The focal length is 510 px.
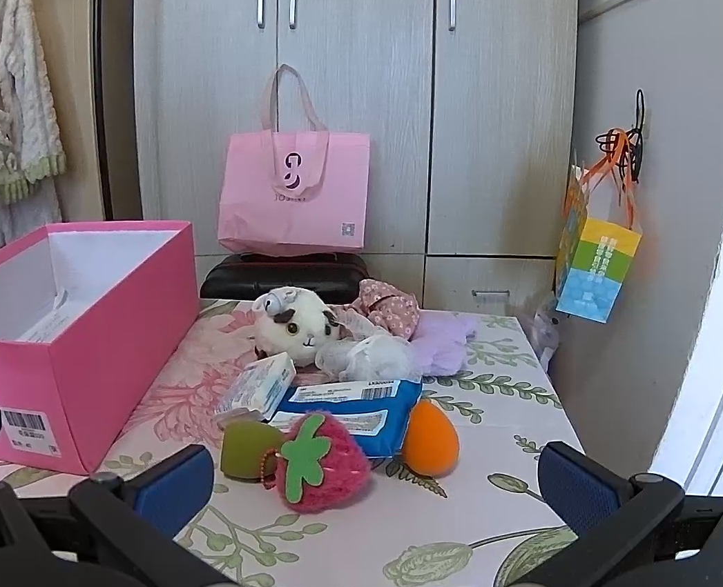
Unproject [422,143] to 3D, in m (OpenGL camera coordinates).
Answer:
(0.141, 0.351, -1.162)

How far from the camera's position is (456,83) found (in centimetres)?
110.7

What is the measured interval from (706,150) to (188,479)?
777 millimetres

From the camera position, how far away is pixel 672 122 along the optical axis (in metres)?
0.697

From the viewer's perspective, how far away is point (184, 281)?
510mm

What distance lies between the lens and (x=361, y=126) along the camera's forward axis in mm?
1144

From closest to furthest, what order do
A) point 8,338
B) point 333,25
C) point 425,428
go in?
1. point 425,428
2. point 8,338
3. point 333,25

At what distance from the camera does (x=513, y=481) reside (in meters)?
0.330

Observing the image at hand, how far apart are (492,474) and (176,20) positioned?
1.157m

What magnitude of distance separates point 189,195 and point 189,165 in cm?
7.4

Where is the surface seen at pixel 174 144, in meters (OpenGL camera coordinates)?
(-0.446, 0.362, -1.140)

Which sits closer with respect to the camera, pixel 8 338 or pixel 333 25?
pixel 8 338

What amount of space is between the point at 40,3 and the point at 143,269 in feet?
4.069

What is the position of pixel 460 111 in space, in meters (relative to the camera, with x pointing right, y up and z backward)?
(0.228, 0.427, -1.132)

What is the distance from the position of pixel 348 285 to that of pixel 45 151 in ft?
2.776

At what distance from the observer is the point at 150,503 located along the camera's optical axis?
0.290 feet

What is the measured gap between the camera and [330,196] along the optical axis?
106.9 centimetres

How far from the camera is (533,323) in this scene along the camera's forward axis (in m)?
1.244

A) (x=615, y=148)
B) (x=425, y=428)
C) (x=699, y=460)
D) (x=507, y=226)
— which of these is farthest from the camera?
(x=507, y=226)

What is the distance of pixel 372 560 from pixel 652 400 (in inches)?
26.59

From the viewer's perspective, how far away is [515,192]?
121.0 cm

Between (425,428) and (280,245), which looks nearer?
(425,428)
